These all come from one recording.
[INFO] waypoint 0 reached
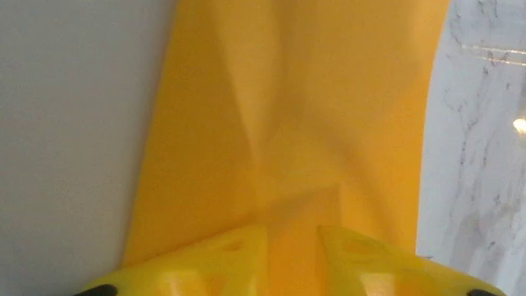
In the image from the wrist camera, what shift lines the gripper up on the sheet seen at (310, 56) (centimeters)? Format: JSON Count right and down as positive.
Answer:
{"right_cm": 0.4, "down_cm": -4.0}
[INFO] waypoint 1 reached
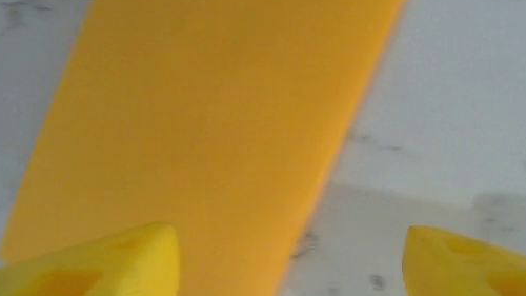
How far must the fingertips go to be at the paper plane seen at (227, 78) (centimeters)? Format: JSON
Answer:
{"result_cm": 6.0}
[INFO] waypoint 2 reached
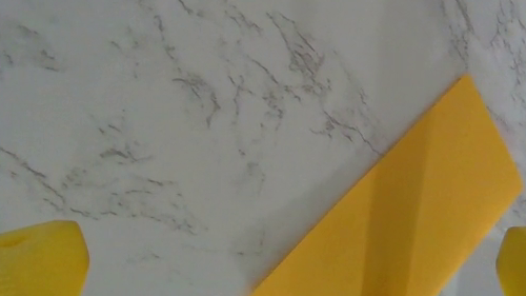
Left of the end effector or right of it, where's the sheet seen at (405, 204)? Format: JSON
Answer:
{"result": "right"}
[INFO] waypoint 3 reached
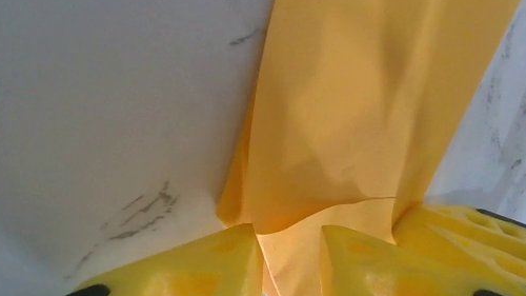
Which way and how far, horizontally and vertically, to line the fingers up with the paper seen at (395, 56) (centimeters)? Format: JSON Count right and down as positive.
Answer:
{"right_cm": 2.7, "down_cm": -3.2}
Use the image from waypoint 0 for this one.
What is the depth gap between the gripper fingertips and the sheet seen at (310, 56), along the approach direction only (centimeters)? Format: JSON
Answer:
{"result_cm": 1.7}
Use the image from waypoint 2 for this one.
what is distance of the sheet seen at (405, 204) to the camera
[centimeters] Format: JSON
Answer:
{"result_cm": 24.2}
